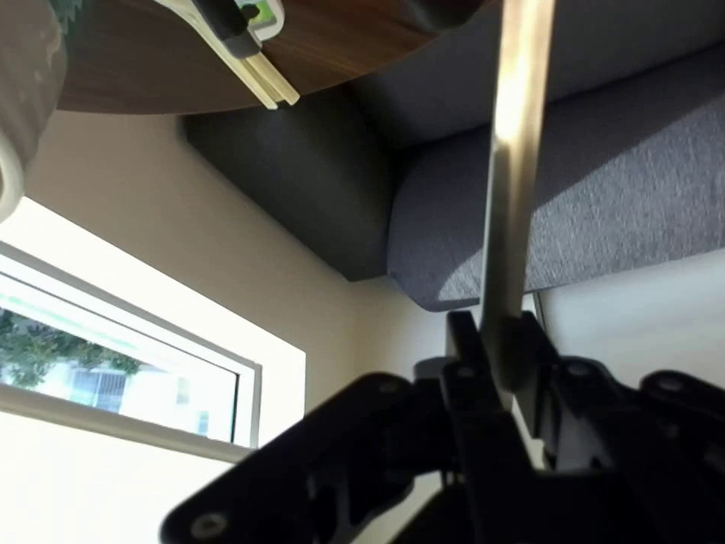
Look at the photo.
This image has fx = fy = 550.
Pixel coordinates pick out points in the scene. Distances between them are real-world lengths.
Question: What distance separates the spot at pixel (543,204) from the spot at pixel (228,403)? Tell me briefly.
Answer: Roughly 2.8 ft.

Question: What's the spatial distance between the spot at pixel (590,201) and the spot at pixel (322,335)? Tell me briefly.
Answer: Estimated: 2.4 ft.

Question: Give me the range from the camera to the spot at pixel (590,201). Tell me briefly.
Answer: Estimated at 3.8 ft.

Question: Camera-wise, the spot at pixel (543,204) or the spot at pixel (20,504), which is closer? Tell me briefly.
Answer: The spot at pixel (20,504), by the look of it.

Question: Quick one: depth of the spot at pixel (322,335)? Answer in a sentence.
Answer: The depth is 4.7 ft.

